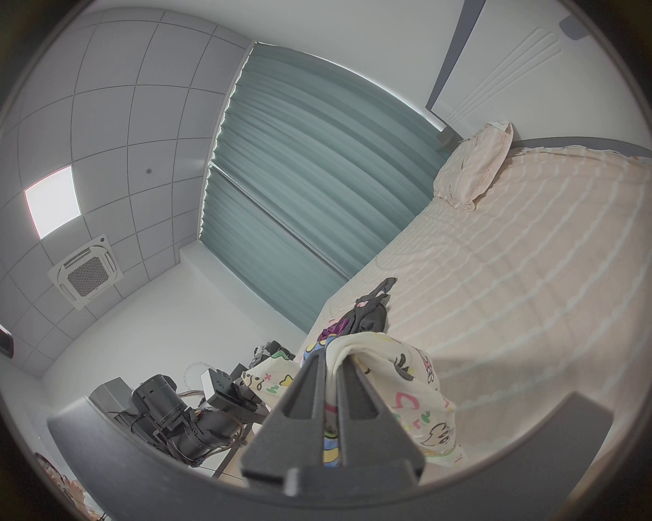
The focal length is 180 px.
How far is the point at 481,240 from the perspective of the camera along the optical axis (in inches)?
16.57

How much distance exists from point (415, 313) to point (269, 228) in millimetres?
2070

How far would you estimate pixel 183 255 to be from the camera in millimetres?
2720

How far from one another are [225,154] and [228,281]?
6.769 feet

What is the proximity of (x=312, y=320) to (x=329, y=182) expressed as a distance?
6.828ft

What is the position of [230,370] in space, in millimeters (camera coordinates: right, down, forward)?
(-1515, 1754, 2317)

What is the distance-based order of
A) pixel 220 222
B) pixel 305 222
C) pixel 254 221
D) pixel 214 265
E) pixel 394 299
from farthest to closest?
pixel 214 265 → pixel 220 222 → pixel 254 221 → pixel 305 222 → pixel 394 299

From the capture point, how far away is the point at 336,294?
1.786 meters

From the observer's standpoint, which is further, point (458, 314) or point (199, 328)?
point (199, 328)

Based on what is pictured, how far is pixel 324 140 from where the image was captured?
1476 mm

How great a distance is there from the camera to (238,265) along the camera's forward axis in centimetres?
284.1

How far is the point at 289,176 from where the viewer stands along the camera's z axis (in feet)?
5.800

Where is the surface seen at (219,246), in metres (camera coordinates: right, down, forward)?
(-1.872, -0.246, 2.835)

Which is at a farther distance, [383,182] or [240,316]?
[240,316]

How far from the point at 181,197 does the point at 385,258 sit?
9.227 feet

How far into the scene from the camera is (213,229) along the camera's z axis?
2694mm

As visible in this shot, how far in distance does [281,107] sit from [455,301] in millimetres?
2130

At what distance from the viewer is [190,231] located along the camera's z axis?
2.674 meters

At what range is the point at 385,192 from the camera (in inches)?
59.73

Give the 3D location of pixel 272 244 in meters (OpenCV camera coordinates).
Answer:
(-0.713, -0.220, 2.318)

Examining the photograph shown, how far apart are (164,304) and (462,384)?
12.189 ft

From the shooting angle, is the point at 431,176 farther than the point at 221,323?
No

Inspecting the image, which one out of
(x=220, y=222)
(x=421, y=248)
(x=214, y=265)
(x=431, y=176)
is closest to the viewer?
(x=421, y=248)
